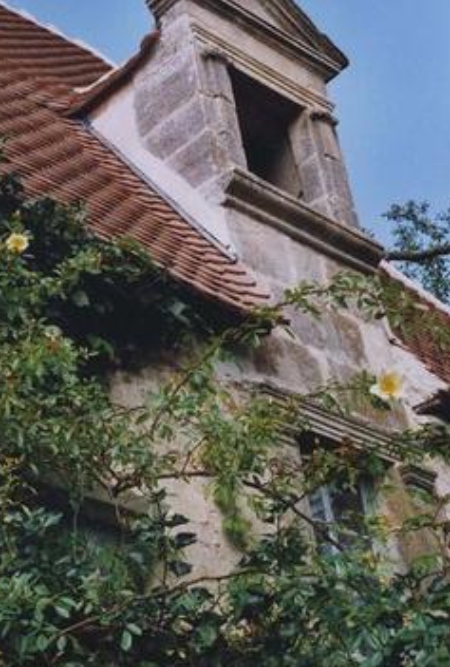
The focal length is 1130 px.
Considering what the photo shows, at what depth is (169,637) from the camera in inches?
139

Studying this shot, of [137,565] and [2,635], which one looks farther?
[137,565]

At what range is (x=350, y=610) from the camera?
3440mm

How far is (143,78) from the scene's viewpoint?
6516mm

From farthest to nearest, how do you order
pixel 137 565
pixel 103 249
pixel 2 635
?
pixel 103 249
pixel 137 565
pixel 2 635

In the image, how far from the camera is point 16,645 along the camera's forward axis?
3199 mm

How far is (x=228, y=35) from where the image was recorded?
21.5ft

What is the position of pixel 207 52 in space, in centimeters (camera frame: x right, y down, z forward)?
(-10, -159, 632)

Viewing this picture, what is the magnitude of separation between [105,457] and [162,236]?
5.58 feet

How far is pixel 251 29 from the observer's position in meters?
6.72

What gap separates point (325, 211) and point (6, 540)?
3.39 metres

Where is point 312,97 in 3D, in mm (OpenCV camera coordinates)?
(537, -1444, 6869)

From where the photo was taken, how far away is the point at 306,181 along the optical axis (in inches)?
256

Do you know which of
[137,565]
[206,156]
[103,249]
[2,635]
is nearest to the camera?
[2,635]

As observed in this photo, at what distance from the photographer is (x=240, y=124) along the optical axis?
22.7 feet

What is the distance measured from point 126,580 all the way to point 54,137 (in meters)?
3.27

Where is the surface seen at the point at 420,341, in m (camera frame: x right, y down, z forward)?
(1.21, 0.04, 7.05)

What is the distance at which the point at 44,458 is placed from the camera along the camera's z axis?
3.70 meters

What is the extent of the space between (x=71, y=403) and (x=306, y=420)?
4.68ft

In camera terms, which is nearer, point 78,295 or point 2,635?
point 2,635

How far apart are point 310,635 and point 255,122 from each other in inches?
163

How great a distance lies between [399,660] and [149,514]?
1.12m

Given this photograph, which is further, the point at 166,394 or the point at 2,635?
the point at 166,394
